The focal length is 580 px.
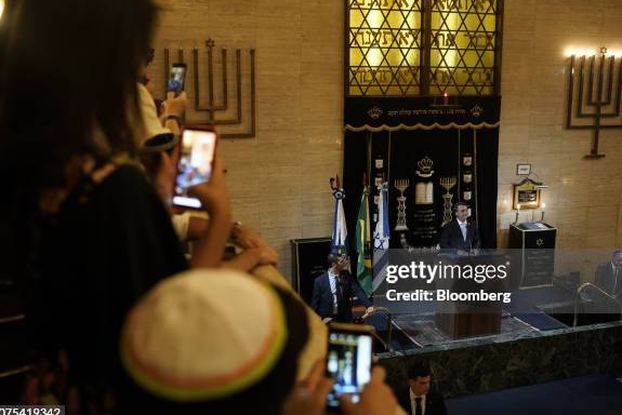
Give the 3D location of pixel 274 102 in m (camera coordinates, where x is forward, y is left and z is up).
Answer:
(7.24, 0.46, 1.31)

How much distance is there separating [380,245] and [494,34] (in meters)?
3.31

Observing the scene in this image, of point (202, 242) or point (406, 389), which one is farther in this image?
point (406, 389)

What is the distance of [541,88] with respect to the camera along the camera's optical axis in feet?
26.8

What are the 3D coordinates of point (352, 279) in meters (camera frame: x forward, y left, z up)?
(6.71, -0.48, -0.83)

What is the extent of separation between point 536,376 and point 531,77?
4.33 meters

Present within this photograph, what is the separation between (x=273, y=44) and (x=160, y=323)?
6746mm

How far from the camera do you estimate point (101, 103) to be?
0.90 meters

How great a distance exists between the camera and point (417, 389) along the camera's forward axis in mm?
4211

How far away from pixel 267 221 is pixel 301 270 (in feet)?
2.56

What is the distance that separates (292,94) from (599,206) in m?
5.05

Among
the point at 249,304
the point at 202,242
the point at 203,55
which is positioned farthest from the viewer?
the point at 203,55

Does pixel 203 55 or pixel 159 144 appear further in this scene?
pixel 203 55

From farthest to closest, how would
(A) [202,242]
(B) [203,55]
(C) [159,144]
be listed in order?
(B) [203,55]
(C) [159,144]
(A) [202,242]

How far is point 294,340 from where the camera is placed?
2.58 ft

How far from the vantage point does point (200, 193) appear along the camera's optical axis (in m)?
1.27

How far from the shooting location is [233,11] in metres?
6.88

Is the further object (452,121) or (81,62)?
(452,121)

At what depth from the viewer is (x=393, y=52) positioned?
7530 mm

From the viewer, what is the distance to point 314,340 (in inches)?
51.0

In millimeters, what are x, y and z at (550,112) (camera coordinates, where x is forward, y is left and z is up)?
(8289, -3420, 1354)

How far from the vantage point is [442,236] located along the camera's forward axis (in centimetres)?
737

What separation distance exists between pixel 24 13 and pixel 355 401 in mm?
845
